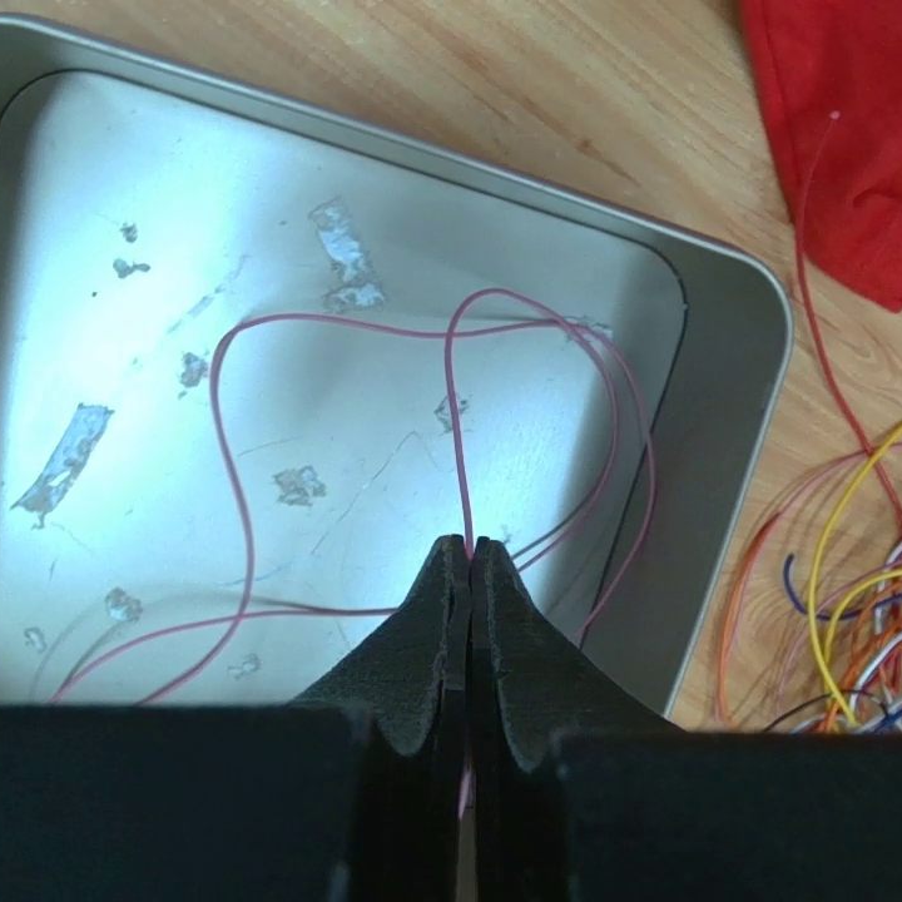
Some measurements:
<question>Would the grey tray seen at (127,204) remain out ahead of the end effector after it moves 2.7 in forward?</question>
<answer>Yes.</answer>
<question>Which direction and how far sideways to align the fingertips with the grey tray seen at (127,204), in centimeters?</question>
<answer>Left: 8.5 cm.</answer>
